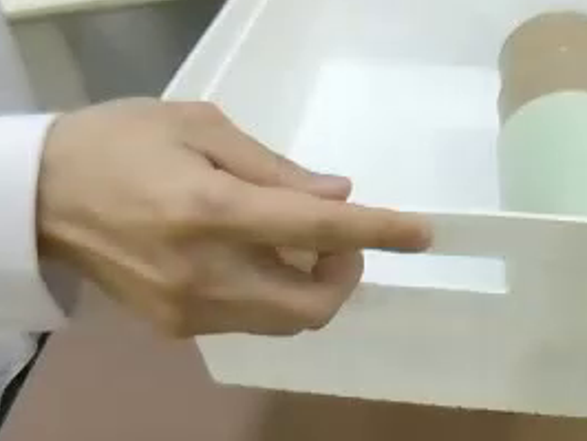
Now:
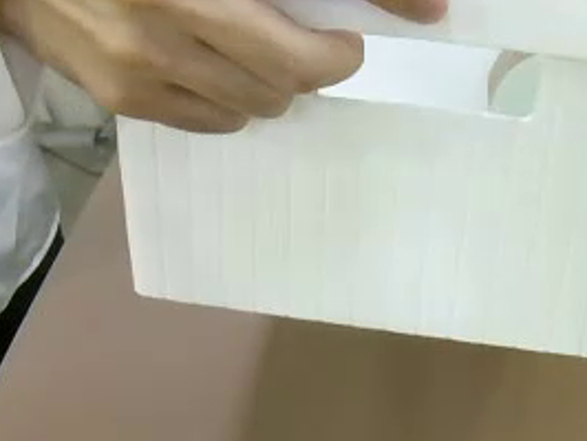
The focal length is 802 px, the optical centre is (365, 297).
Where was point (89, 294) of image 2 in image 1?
[108, 327]
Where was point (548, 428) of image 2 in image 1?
out of view
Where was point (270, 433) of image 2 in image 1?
out of view
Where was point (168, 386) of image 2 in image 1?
[184, 415]
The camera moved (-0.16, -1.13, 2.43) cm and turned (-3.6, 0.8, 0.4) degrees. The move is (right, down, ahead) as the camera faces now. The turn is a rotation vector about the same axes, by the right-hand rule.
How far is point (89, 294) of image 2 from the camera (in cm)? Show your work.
Match in image 1: (108, 327)
Lens distortion: too large to triangulate
Depth by eye: about 60.1 cm
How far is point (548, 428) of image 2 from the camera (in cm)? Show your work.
Match in image 1: out of view, so can't triangulate
Depth by eye: about 47.9 cm
